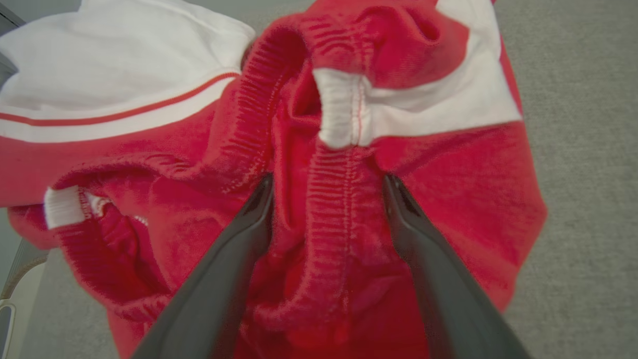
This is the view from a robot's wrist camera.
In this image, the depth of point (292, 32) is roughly 8.3 centimetres.
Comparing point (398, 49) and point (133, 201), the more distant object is point (133, 201).
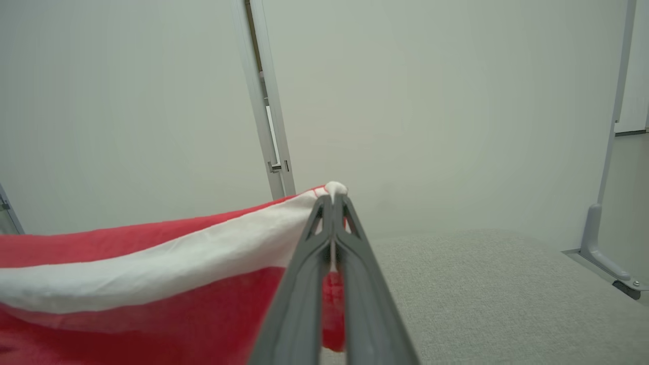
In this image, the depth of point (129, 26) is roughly 67.5 centimetres.
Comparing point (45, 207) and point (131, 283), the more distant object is point (45, 207).
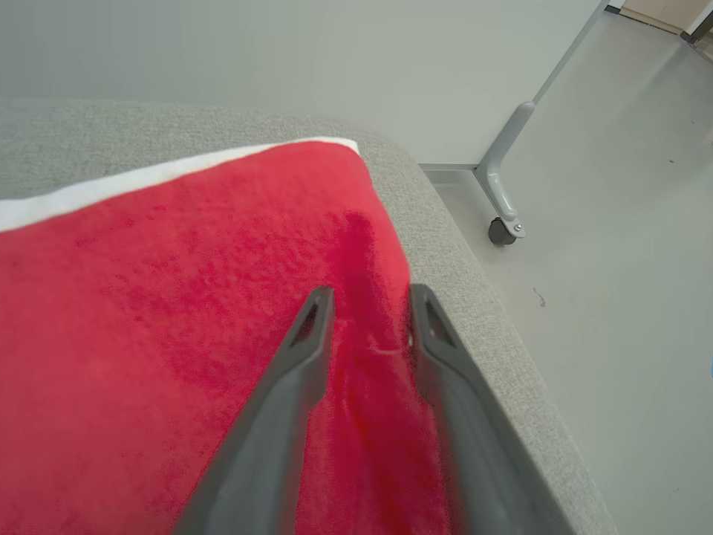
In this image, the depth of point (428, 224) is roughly 27.1 centimetres.
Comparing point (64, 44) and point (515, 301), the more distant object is point (515, 301).
